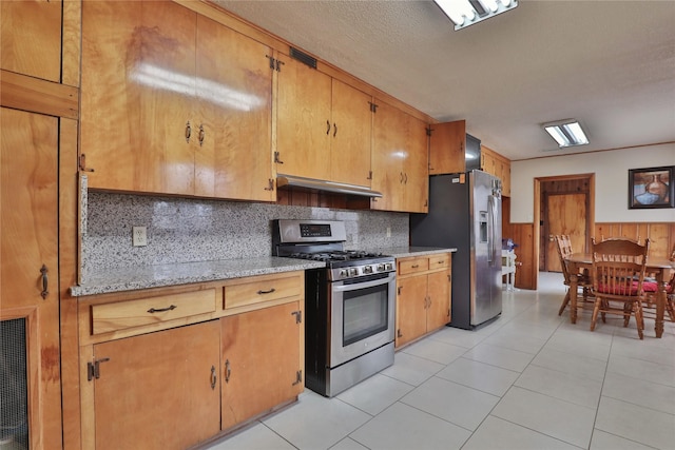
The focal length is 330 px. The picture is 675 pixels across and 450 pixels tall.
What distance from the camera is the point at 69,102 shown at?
1272 millimetres

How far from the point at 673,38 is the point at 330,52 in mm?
2299

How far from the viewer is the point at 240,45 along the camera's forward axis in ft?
6.72

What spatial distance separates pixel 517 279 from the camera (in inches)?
233

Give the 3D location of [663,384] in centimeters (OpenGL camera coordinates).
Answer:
(232, -113, -234)

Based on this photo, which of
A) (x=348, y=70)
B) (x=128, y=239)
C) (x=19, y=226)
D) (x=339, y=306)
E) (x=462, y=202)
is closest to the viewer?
(x=19, y=226)

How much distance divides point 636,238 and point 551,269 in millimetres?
2942

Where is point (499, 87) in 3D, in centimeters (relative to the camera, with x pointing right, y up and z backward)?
(148, 125, -301)

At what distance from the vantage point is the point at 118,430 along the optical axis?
53.2 inches

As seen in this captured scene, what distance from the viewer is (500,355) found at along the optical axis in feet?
9.37

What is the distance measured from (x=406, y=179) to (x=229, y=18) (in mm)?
2150

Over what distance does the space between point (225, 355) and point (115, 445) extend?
530 millimetres

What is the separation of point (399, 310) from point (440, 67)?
2049 mm

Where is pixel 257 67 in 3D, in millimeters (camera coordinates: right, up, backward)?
(-517, 1021, -2143)

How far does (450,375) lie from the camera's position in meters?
2.47

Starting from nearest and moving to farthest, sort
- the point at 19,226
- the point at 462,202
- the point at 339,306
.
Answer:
the point at 19,226, the point at 339,306, the point at 462,202

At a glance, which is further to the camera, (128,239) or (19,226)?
(128,239)

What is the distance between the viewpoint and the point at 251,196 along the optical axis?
6.90 ft

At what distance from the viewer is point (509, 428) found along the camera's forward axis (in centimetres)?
182

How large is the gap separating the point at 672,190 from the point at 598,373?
13.4 feet

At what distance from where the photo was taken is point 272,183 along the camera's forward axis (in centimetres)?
222

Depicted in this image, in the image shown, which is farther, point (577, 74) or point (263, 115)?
point (577, 74)

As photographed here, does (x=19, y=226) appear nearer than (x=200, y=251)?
Yes
